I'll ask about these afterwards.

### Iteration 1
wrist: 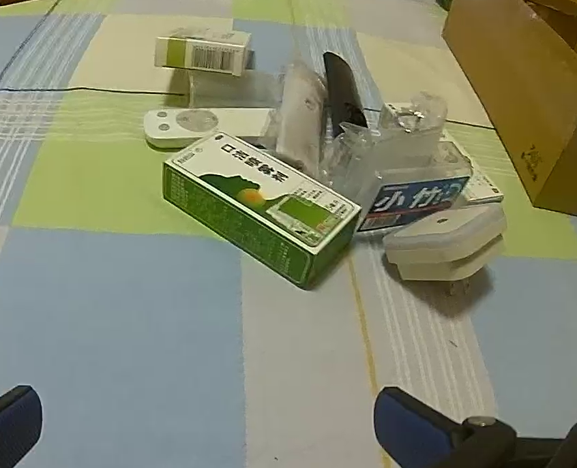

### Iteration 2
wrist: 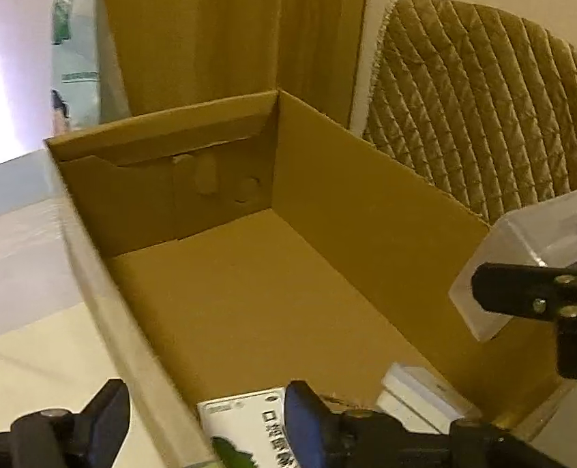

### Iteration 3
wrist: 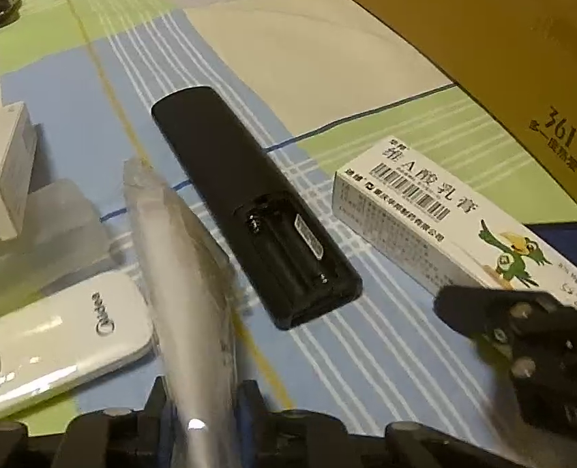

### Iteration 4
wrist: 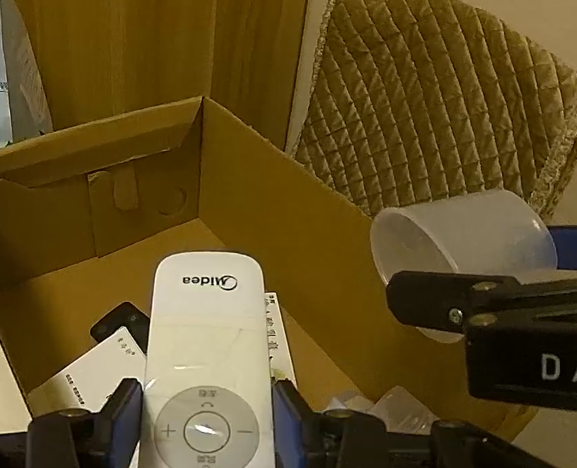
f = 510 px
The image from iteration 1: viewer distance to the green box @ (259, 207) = 11 inches
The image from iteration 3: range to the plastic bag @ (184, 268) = 6 inches
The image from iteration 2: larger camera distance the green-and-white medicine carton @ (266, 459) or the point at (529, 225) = the green-and-white medicine carton @ (266, 459)
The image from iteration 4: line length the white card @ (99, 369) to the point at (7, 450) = 7 inches
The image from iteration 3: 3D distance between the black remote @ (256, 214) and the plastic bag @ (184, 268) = 3 inches
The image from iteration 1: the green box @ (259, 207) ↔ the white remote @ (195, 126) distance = 4 inches
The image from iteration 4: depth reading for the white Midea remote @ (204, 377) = 6 inches
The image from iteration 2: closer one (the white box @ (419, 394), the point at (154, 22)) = the white box @ (419, 394)
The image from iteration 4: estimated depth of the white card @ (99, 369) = 10 inches
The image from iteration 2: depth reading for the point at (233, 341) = 15 inches
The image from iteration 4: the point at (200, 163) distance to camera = 17 inches
